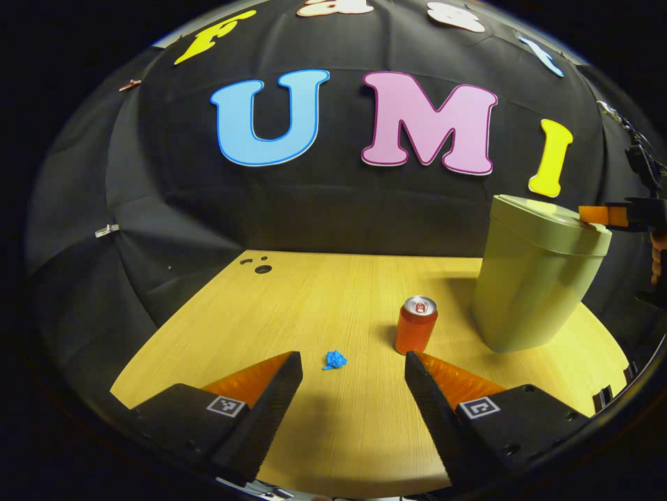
Measured from the camera, the closer of the point at (340, 366) and the point at (388, 226) is the point at (340, 366).
When the point at (197, 337) and the point at (353, 186) are compared by camera distance, the farther is the point at (353, 186).
The point at (301, 141) has a depth from the camera of 51.2 centimeters.
The depth offset of the point at (178, 215) relative to the point at (299, 337) is 23.4 centimeters.
The estimated distance from the point at (340, 366) to the point at (178, 215) is 72.9 centimeters.
